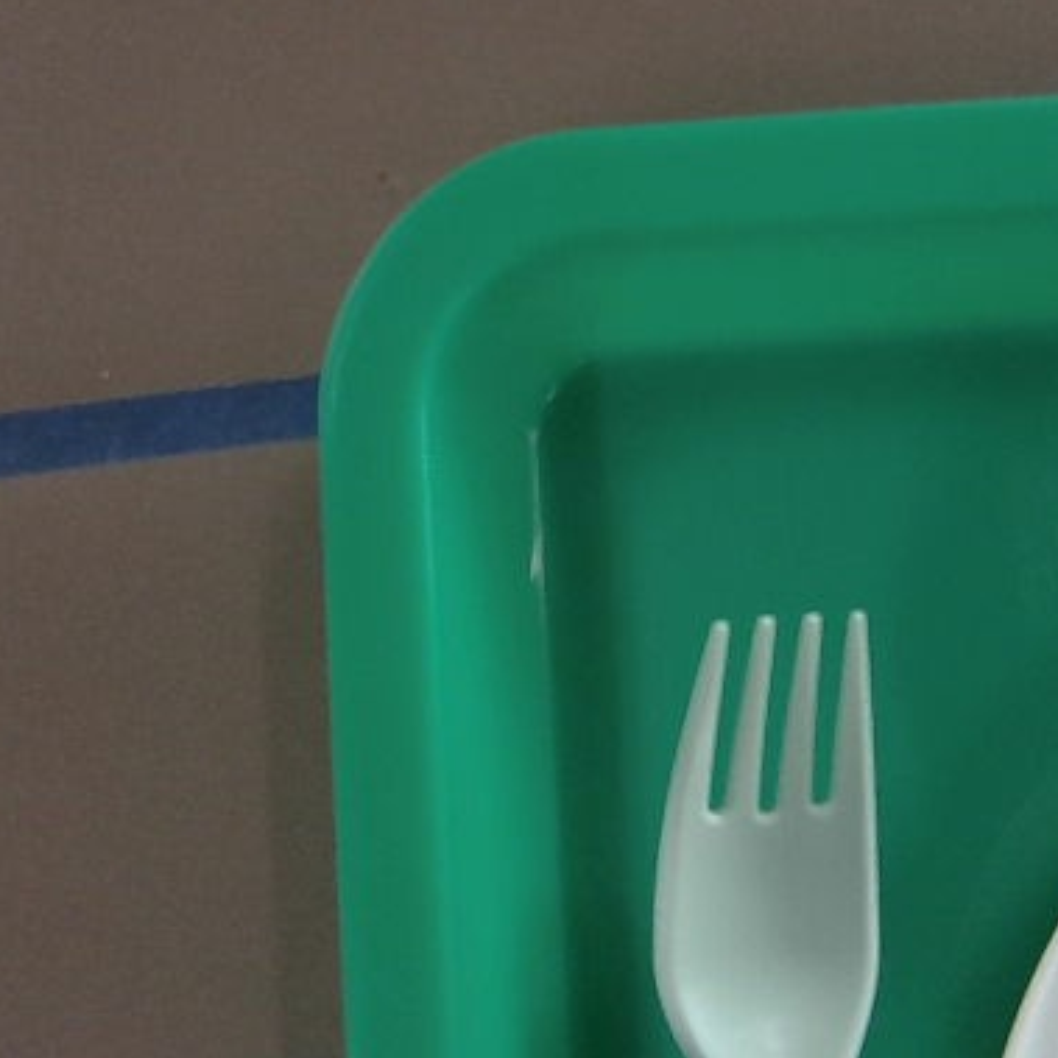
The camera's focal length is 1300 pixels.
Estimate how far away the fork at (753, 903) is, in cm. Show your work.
Actual span ~ 2.8 cm
Opposite edges: (654, 903), (877, 903)
Span in the image = 877 - 654 = 223 px
Depth = focal length * actual span / span in the image = 1300 * 2.8 / 223 = 16.3 cm
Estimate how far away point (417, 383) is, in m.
0.17
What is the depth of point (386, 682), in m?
0.16
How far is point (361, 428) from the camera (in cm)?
16.7
